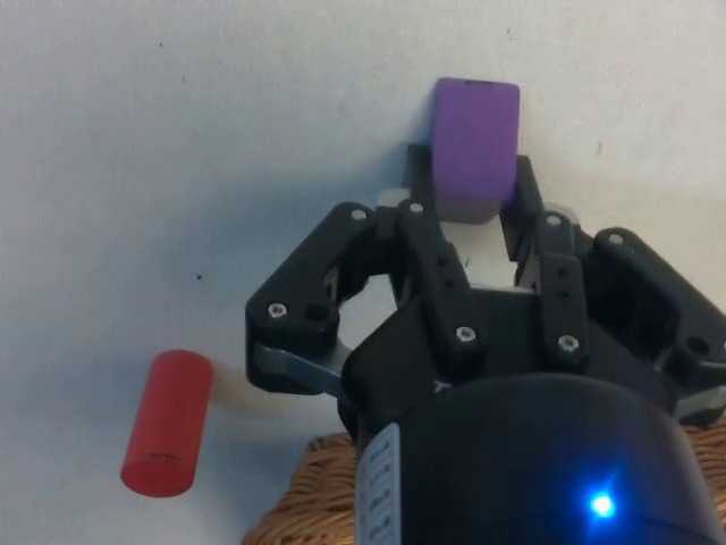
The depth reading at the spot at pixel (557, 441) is 10.8 centimetres.
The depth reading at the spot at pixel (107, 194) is 26.4 centimetres.
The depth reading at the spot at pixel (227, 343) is 31.6 centimetres.
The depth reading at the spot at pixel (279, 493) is 39.7 centimetres.
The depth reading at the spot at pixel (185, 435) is 28.6 centimetres.
